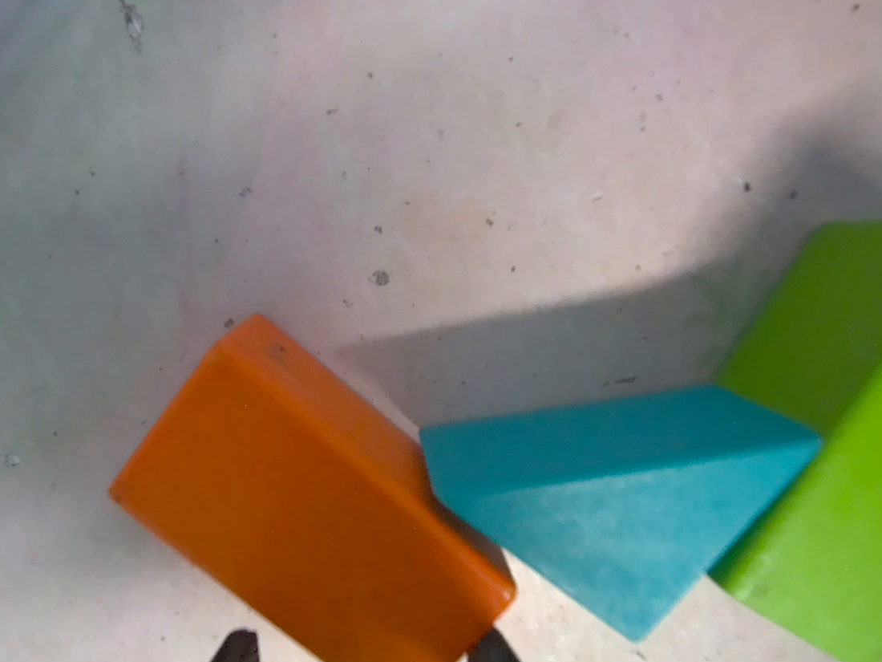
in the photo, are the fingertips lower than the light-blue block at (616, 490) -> Yes.
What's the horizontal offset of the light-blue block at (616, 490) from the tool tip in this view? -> About 0.037 m to the right.
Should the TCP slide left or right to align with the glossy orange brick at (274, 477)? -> Left for the glossy orange brick at (274, 477).
